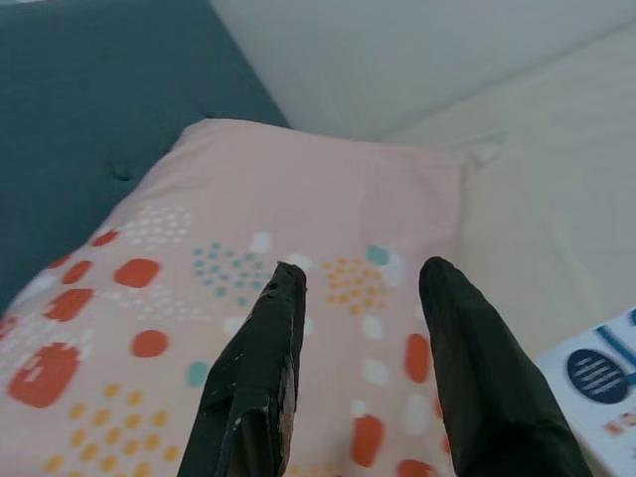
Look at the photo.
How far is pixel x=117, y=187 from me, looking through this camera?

Estimated at 480 millimeters.

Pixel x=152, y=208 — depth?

It's 356 millimeters away.

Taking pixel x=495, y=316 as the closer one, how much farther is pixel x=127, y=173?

by 420 millimeters

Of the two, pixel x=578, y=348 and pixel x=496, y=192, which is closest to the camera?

The nearer one is pixel x=578, y=348.

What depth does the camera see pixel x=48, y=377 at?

225 millimeters, roughly.

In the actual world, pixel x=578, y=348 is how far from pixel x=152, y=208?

Approximately 355 millimeters.

